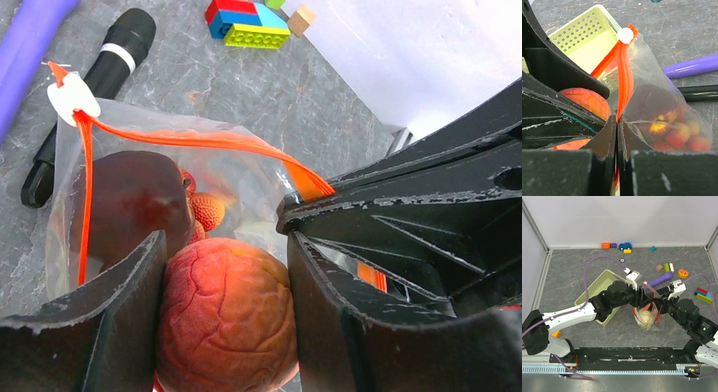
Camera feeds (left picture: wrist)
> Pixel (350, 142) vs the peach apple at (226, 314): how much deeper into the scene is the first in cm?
44.5
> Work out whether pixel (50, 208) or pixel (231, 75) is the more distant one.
pixel (231, 75)
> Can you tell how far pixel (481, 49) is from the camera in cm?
50.2
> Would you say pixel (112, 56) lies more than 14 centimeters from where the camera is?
Yes
